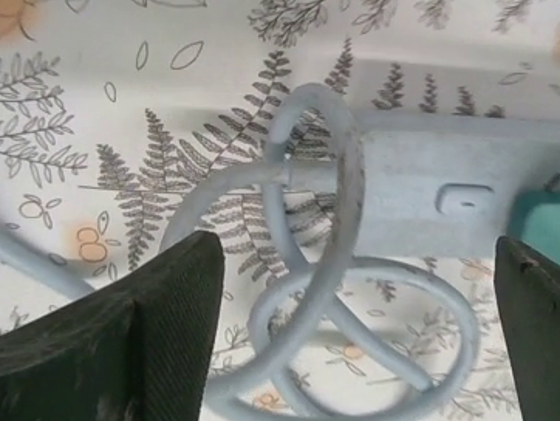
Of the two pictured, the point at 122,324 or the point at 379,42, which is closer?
the point at 122,324

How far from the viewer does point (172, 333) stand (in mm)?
115

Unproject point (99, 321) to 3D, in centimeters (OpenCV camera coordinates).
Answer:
(-2.6, 1.6, 9.4)

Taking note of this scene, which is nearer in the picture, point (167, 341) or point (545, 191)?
point (167, 341)

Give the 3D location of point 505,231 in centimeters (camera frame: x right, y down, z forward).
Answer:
(7.4, 0.7, 19.4)

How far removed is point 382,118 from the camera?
0.633 feet

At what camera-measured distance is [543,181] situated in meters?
0.188

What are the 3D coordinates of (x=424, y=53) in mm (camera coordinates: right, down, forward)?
(48, -52, 196)

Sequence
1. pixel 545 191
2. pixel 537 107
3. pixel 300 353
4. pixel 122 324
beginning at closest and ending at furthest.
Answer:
pixel 122 324, pixel 545 191, pixel 537 107, pixel 300 353

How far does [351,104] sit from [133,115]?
7.1 cm

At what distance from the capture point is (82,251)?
0.219 meters

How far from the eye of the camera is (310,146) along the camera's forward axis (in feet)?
0.680

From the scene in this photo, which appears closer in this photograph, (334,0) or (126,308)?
(126,308)

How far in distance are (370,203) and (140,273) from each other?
89mm

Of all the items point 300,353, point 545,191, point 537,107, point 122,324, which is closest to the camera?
point 122,324

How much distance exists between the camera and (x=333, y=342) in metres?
0.244

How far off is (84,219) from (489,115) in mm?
144

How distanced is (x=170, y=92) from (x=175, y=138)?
16 millimetres

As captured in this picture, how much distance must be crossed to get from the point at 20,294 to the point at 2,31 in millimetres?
91

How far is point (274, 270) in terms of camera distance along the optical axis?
228 millimetres

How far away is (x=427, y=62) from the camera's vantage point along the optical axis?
0.647ft

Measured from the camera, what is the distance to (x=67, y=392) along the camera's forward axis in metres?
0.077

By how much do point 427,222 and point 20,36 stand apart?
0.447 feet
